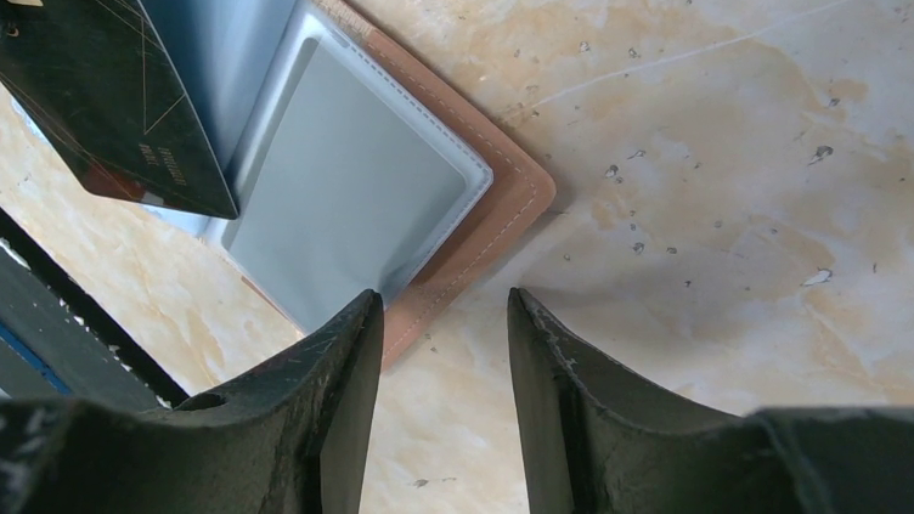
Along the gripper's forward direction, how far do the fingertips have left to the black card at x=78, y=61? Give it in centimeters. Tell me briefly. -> Close to 2.8 cm.
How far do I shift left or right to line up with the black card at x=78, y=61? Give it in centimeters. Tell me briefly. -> Something like 8.6 cm left.
